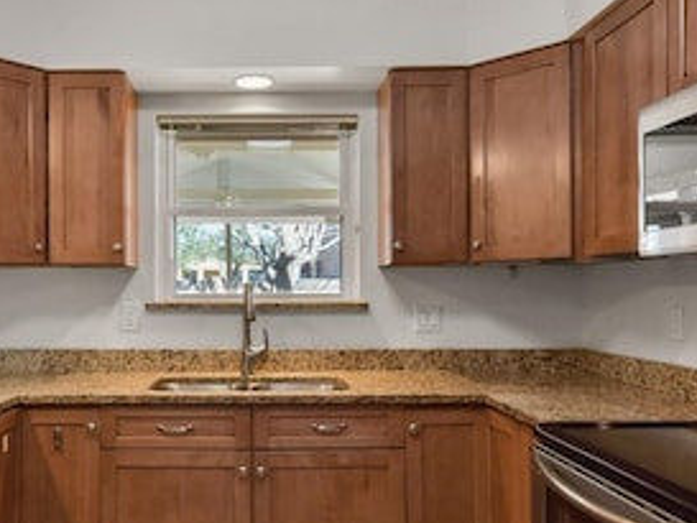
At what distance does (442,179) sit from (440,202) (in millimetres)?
93

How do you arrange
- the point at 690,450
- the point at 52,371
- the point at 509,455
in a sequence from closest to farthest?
the point at 690,450, the point at 509,455, the point at 52,371

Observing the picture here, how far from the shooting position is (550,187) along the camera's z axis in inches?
97.1

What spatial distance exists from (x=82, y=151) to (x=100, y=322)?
2.50 ft

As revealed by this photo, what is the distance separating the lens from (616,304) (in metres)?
2.73

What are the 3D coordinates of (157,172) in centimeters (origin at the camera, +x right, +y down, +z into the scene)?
(-88, -40, 288)

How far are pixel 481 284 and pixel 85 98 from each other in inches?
73.3

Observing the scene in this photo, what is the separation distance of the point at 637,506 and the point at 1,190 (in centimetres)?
229

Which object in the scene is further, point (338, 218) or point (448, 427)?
point (338, 218)

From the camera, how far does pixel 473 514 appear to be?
2340 mm

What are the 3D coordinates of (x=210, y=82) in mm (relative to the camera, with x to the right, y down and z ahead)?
(-606, -758, 2764)

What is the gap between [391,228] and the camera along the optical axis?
269cm

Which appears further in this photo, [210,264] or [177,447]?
[210,264]

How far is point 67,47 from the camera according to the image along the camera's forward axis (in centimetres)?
255

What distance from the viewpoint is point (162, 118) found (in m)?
2.89

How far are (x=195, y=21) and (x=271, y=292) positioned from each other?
1.20 metres

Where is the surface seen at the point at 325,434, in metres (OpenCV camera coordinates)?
(-0.10, 0.62, 2.30)

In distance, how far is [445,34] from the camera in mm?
2752

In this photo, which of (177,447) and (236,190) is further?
(236,190)

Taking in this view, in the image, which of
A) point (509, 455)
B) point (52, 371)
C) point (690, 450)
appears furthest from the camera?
point (52, 371)

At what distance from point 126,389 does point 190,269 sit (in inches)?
29.6

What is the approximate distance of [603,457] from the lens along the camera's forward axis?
1.48 meters

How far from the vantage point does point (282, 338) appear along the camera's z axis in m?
2.91
